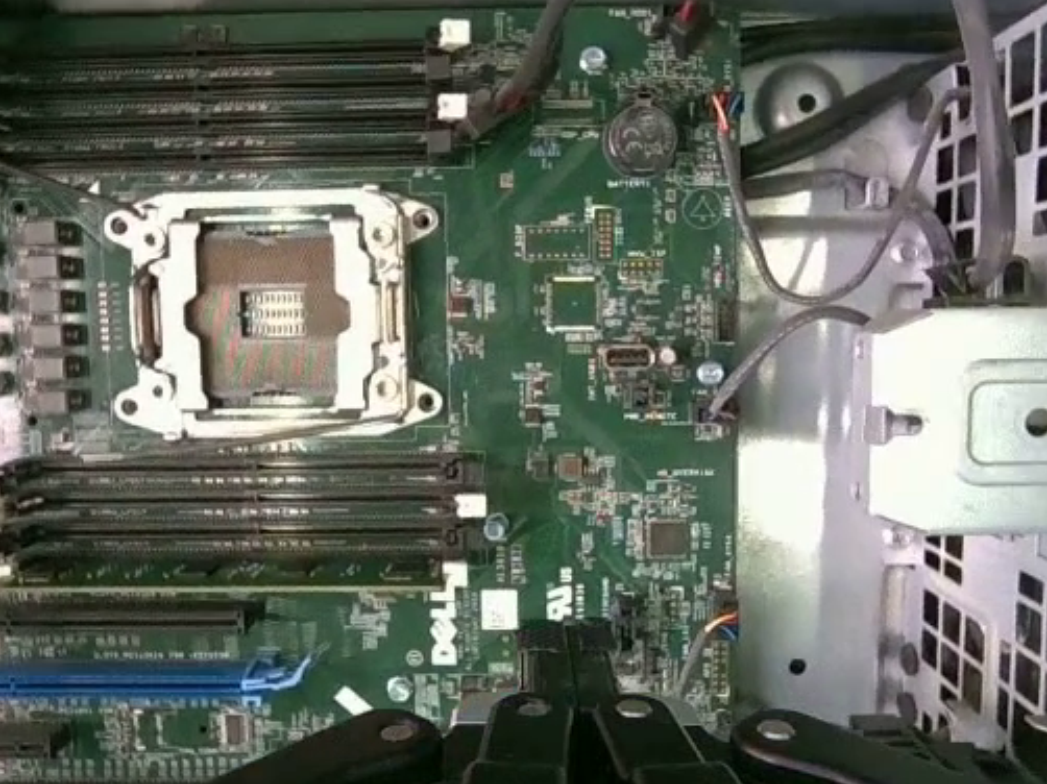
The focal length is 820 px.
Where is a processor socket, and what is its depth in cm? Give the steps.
Position in the image: (268, 292)
Opposite edges: (132, 316), (405, 310)
Apparent size = √((405 − 132)² + (316 − 310)²) = 273 px
Physical size ≈ 8.4 cm
Distance = focal length × physical size / apparent size = 820 × 8.4 / 273 = 25.2 cm
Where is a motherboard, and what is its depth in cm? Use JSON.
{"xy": [305, 382], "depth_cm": 25.5}
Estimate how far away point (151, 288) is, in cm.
25.4
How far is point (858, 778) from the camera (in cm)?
9.1
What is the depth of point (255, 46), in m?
0.245
